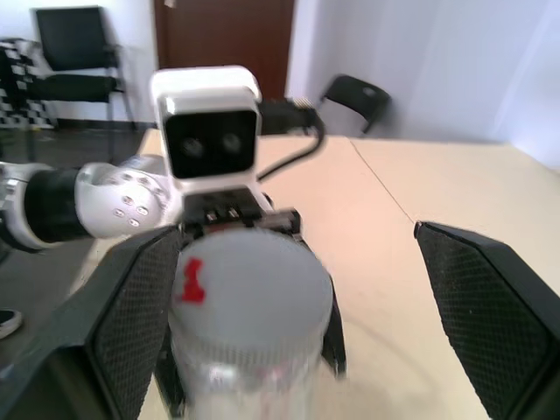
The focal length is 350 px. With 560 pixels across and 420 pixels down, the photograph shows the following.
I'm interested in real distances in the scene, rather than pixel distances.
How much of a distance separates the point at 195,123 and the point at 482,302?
11.7 centimetres

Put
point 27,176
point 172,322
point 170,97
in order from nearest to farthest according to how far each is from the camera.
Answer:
point 172,322, point 170,97, point 27,176

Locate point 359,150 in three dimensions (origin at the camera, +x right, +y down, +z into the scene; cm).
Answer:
(16.2, -10.4, 64.8)

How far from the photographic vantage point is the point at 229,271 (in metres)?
0.101

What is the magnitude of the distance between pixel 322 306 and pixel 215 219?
7.9 cm

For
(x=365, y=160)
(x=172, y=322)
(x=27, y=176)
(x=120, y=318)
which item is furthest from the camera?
(x=365, y=160)

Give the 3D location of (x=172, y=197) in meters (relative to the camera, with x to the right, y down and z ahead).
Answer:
(-0.052, -0.004, 0.178)

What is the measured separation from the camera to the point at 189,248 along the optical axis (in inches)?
4.24

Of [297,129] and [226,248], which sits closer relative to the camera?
[226,248]

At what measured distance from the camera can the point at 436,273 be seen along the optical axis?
90mm

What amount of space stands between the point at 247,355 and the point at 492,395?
52mm

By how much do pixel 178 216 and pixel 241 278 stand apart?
85 mm

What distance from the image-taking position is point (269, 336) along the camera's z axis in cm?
8.4

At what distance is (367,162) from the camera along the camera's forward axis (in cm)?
61.1

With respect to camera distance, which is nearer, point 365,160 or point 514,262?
point 514,262

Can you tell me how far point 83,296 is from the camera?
62 millimetres

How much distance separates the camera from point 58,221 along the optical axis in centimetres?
23.8

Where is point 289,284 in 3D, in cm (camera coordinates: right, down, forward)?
(0.5, 2.3, 10.0)

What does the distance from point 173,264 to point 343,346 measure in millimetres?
64

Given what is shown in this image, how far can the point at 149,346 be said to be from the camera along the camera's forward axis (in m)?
0.075

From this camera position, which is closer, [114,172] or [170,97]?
[170,97]

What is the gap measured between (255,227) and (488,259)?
0.107m

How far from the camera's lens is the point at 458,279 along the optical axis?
8.0 cm
